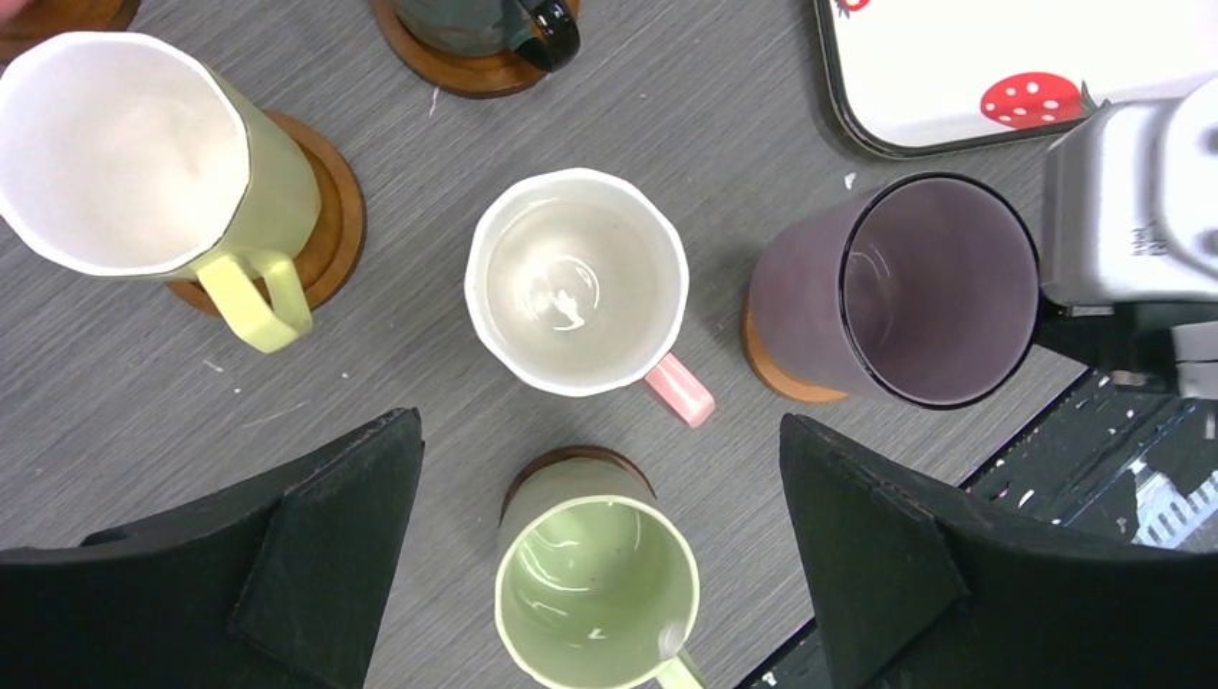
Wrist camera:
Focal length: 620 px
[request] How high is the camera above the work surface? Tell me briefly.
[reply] The camera is 349 mm above the work surface.
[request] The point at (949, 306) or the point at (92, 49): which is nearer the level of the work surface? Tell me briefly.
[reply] Of the point at (949, 306) and the point at (92, 49), the point at (949, 306) is lower.
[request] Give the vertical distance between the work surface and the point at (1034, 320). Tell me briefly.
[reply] The point at (1034, 320) is 133 mm above the work surface.
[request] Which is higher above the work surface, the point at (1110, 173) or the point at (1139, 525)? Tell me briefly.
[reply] The one that's higher is the point at (1110, 173).
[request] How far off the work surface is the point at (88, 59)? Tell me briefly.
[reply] Measured up from the work surface, the point at (88, 59) is at 116 mm.
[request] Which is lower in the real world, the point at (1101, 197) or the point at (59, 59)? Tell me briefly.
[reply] Of the point at (1101, 197) and the point at (59, 59), the point at (59, 59) is lower.
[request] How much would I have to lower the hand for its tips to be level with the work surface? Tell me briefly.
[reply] The fingertips are 201 mm off the work surface.
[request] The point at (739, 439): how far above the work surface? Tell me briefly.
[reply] Measured up from the work surface, the point at (739, 439) is at 0 mm.
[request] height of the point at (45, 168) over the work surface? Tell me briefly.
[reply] Relative to the work surface, the height of the point at (45, 168) is 108 mm.
